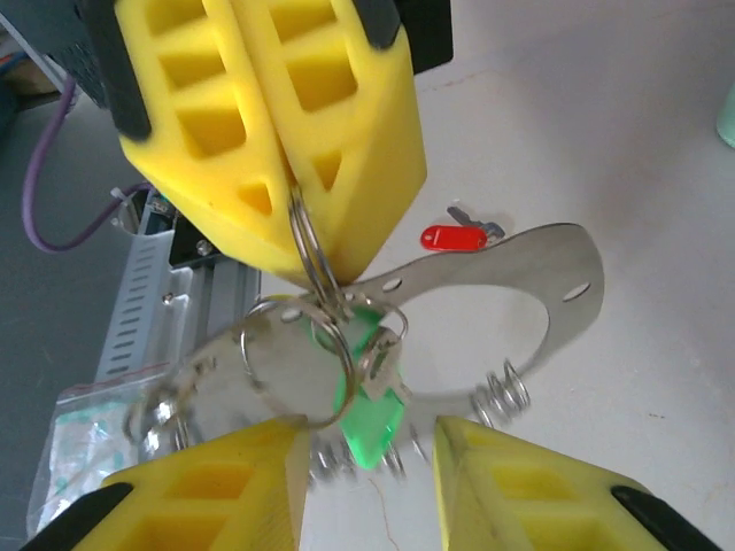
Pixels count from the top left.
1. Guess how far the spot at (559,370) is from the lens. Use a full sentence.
The spot at (559,370) sits 26.0 centimeters from the camera.
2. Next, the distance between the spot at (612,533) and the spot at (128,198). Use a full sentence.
The segment joining the spot at (612,533) and the spot at (128,198) has a length of 50.2 centimeters.
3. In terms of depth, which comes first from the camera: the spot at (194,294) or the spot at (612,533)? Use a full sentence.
For the spot at (194,294) versus the spot at (612,533), closer to the camera is the spot at (612,533).
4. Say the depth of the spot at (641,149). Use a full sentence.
The spot at (641,149) lies at roughly 34.1 centimeters from the camera.
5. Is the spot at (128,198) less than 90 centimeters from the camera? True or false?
true
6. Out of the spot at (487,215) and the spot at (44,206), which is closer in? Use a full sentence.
From the camera's viewpoint, the closer of the spot at (487,215) and the spot at (44,206) is the spot at (487,215).
